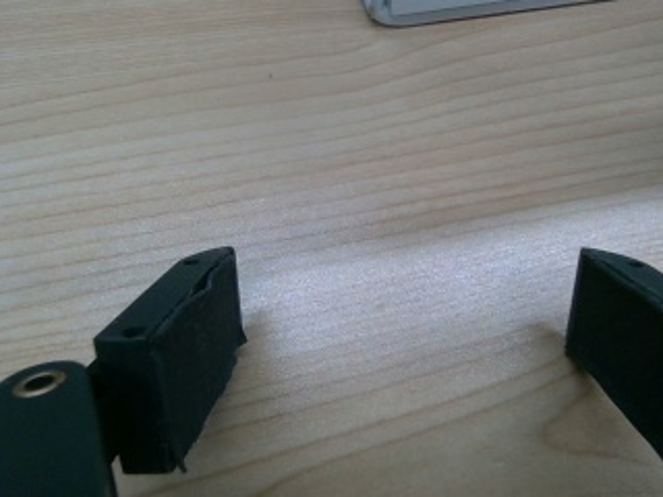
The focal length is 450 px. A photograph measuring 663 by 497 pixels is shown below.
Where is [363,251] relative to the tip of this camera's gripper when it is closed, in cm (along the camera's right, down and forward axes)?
(-0.9, -0.7, 0.3)

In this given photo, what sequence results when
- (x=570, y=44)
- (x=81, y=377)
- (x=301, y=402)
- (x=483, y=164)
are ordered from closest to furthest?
1. (x=81, y=377)
2. (x=301, y=402)
3. (x=483, y=164)
4. (x=570, y=44)

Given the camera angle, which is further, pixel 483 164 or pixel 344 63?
pixel 344 63

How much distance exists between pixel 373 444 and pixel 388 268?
4.1 centimetres

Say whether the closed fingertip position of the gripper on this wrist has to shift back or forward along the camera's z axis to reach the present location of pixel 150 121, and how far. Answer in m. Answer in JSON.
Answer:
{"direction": "forward", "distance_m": 0.029}

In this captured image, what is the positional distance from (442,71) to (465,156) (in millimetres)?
36

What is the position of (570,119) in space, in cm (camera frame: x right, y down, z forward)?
(7.4, -4.0, 13.3)

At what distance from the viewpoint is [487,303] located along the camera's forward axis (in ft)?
0.350

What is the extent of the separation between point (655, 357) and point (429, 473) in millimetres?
48

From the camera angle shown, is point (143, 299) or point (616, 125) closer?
point (143, 299)

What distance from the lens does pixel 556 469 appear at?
0.089 m

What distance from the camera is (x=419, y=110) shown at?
0.138 m

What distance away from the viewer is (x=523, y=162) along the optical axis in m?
0.126

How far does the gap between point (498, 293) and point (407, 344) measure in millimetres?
26

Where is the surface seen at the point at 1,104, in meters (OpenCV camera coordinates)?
(-0.104, -0.045, 0.148)

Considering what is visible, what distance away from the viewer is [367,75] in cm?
14.7

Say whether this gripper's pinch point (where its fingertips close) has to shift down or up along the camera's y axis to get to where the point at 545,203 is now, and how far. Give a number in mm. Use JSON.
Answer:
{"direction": "up", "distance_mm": 20}

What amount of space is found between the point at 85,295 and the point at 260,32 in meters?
0.105

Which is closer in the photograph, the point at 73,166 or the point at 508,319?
the point at 508,319

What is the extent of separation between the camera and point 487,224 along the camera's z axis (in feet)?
0.385

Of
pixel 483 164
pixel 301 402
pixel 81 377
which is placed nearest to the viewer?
pixel 81 377

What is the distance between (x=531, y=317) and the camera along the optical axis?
0.342ft

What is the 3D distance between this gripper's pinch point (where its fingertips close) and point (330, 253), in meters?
0.018

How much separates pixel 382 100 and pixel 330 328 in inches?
2.98

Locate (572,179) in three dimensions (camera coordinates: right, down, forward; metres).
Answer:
(0.068, -0.020, 0.123)

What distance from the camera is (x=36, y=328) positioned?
4.36 inches

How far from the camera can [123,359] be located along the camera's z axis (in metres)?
0.063
